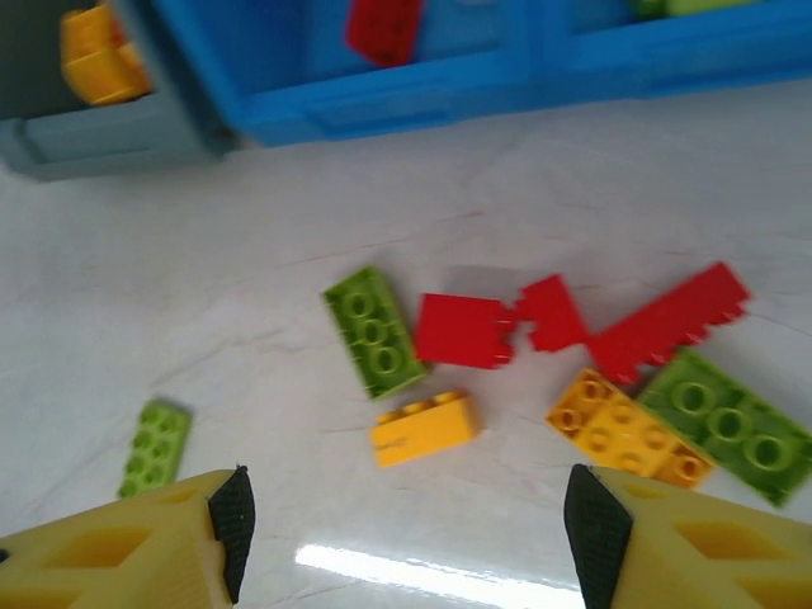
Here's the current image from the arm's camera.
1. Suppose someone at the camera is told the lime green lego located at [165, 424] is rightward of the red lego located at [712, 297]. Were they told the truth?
no
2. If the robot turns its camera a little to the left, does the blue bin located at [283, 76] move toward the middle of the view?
yes
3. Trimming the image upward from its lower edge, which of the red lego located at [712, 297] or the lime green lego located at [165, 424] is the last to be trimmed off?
the red lego
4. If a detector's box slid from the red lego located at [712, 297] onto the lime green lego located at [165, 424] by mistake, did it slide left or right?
left
